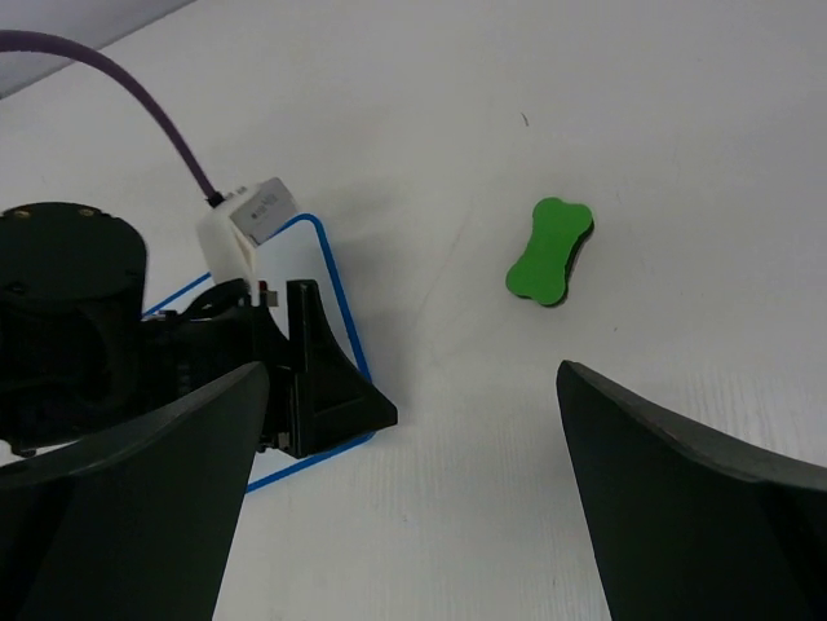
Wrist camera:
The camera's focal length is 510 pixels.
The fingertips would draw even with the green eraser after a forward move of 18.2 centimeters.
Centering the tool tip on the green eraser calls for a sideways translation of 10.2 centimeters to the right.
